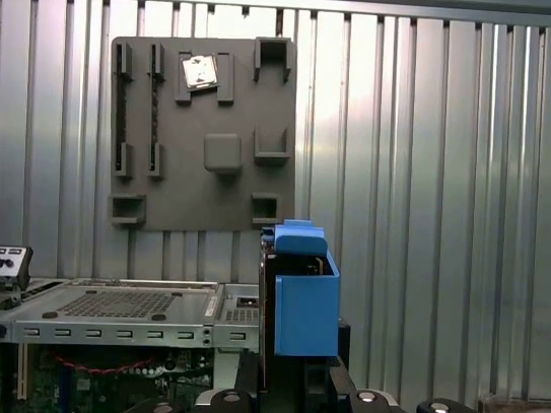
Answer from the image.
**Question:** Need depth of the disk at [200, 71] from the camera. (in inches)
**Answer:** 17.3

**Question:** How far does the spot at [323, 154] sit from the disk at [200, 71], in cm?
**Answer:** 16.5

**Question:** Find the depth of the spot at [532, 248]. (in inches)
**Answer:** 19.1

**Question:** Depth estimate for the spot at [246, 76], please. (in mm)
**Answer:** 455

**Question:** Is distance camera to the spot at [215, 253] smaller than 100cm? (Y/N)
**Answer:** Y.

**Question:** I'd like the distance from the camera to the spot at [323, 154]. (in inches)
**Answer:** 18.5

